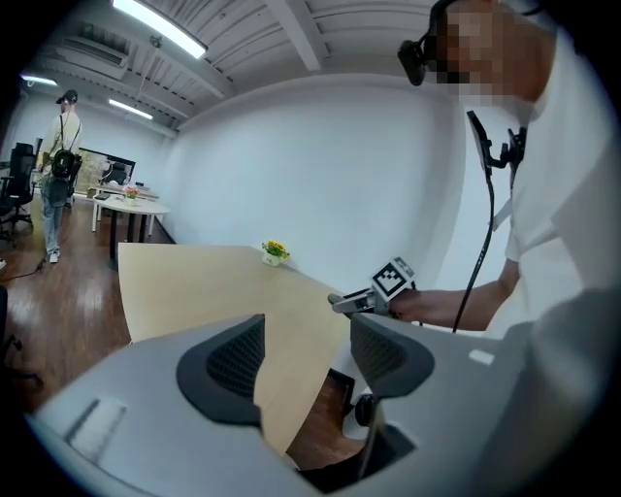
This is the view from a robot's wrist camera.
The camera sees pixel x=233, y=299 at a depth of 0.5 m.
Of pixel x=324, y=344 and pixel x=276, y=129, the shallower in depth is pixel x=324, y=344.
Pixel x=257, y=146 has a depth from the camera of 1.3 m.
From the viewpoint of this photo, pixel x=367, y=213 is 0.9 m away.
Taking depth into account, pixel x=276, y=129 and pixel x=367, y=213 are 1.3 m apart.
